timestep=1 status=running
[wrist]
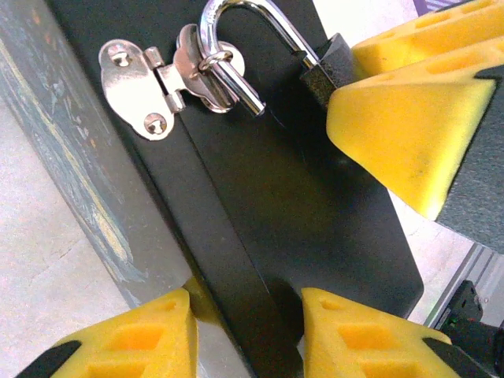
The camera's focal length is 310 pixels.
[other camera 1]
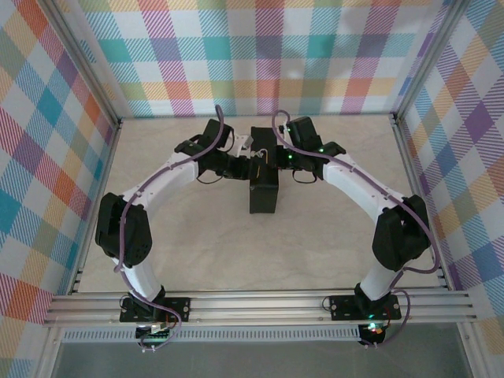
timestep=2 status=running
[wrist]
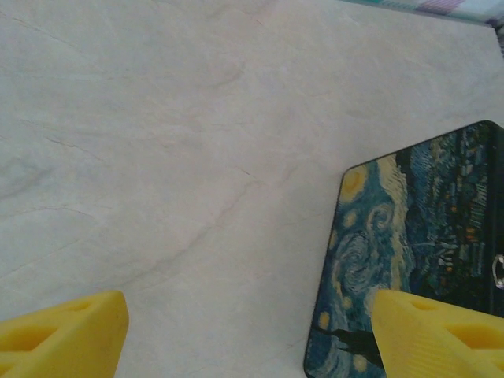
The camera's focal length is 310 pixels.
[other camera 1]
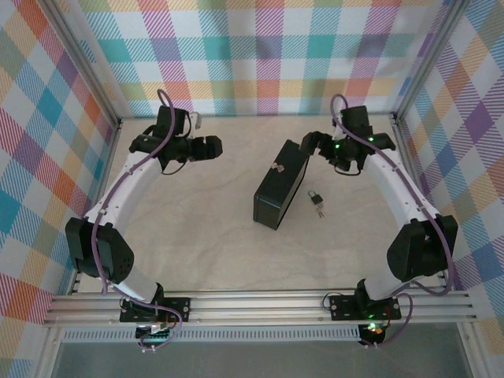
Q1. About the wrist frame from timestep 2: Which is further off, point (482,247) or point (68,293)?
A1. point (68,293)

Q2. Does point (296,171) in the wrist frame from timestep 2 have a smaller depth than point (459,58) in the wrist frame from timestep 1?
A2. no

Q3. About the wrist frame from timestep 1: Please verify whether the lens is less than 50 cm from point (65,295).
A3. yes

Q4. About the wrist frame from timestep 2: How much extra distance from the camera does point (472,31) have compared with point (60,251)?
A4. 32.1 cm

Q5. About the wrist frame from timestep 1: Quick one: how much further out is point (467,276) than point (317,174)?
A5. 40.4 cm

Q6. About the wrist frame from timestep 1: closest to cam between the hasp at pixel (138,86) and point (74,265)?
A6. the hasp at pixel (138,86)

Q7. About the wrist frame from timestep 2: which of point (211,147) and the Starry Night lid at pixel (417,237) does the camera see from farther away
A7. point (211,147)

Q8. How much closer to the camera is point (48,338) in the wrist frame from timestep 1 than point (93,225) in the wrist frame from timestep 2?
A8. 8.1 cm

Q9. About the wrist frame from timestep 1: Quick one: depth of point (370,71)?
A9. 10.5 cm

